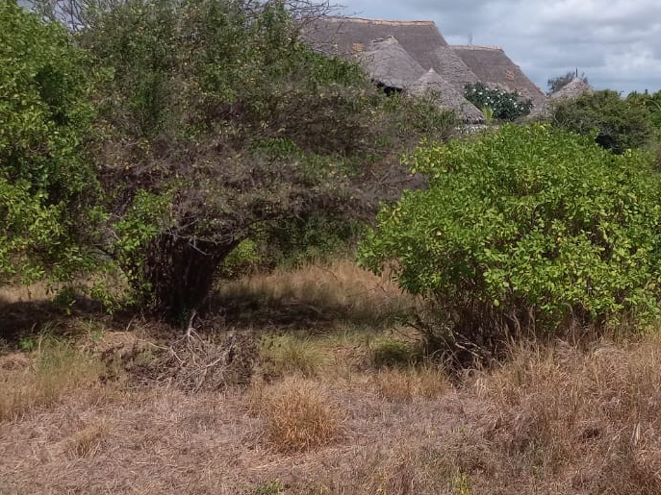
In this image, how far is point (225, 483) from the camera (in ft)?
20.6

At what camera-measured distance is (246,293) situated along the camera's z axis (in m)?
14.5

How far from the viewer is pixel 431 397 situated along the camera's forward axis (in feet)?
27.1

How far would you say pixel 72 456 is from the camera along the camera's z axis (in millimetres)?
6979

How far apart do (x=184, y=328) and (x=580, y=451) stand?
6.02 meters

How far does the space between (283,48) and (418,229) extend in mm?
3293

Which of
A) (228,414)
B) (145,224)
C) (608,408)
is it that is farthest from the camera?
(145,224)

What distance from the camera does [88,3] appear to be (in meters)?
11.1

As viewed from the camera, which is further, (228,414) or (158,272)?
(158,272)

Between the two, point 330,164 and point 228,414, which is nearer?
point 228,414

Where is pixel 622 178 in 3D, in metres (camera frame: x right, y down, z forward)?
(2.51, -0.60, 8.92)

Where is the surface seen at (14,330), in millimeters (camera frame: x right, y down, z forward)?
(-3453, 897, 11578)

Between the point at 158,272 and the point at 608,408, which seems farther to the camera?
the point at 158,272

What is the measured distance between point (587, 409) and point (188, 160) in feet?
16.8

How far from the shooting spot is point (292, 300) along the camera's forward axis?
14.1 m

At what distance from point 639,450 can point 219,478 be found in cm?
246

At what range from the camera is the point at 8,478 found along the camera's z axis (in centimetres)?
652

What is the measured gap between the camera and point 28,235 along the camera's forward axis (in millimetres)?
8787

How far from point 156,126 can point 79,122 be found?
0.84 m

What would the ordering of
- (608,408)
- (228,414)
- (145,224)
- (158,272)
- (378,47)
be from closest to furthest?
1. (608,408)
2. (228,414)
3. (145,224)
4. (158,272)
5. (378,47)

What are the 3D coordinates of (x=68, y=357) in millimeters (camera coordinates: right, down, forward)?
(-2259, 941, 9137)

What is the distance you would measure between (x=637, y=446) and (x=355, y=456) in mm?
1716

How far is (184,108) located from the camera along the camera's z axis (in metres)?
10.2
